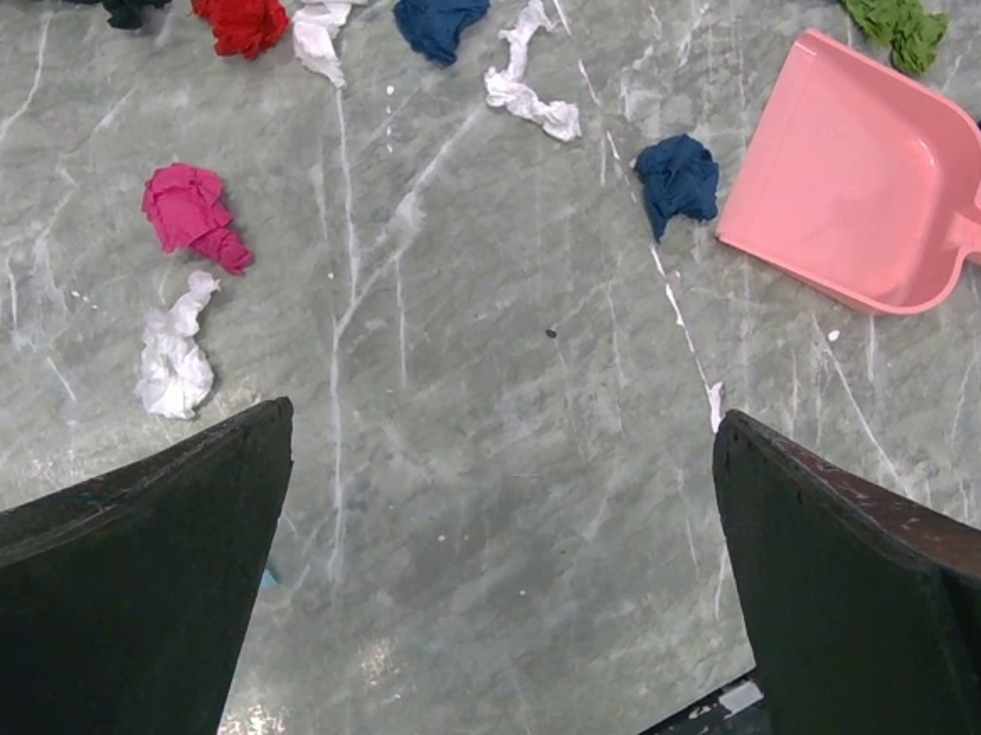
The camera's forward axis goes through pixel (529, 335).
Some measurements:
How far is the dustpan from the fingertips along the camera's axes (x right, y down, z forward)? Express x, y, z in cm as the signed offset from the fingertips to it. (19.1, -9.1, 26.1)
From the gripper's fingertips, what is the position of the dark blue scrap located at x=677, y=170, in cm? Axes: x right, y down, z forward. (8.1, -10.1, 21.7)
